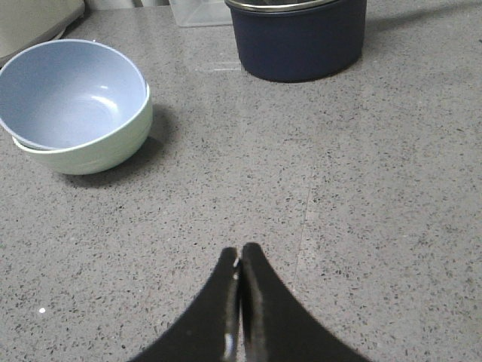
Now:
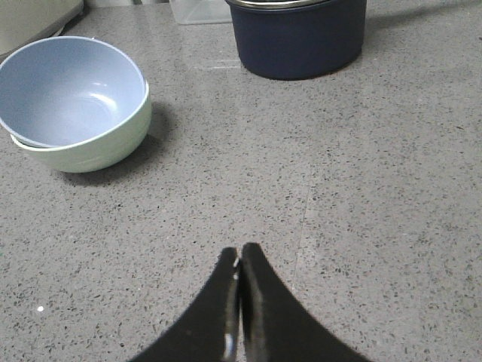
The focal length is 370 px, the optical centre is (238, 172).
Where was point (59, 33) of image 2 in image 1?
[60, 36]
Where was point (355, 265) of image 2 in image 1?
[356, 267]
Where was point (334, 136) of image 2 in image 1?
[335, 138]
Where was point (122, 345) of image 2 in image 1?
[123, 346]
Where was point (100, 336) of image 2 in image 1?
[102, 338]
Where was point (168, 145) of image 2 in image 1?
[169, 148]
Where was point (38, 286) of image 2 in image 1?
[39, 287]
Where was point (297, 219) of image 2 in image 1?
[298, 220]
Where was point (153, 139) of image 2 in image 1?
[154, 142]
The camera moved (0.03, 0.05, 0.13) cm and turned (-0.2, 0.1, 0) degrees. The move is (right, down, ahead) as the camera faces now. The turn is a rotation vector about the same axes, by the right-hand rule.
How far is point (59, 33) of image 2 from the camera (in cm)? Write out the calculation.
In image 1: (60, 36)
Lens distortion: small
Without the rotation = (60, 36) rotated by (0.2, -0.1, 0) degrees = (59, 34)
Parallax in y = 34 − 33 = 1 px, too small to triangulate
Depth ≈ 67.5 cm
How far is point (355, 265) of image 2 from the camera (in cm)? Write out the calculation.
In image 1: (356, 267)
Lens distortion: small
Without the rotation = (356, 267) rotated by (0.2, -0.1, 0) degrees = (355, 266)
Parallax in y = 266 − 265 = 1 px, too small to triangulate
Depth ≈ 25.5 cm
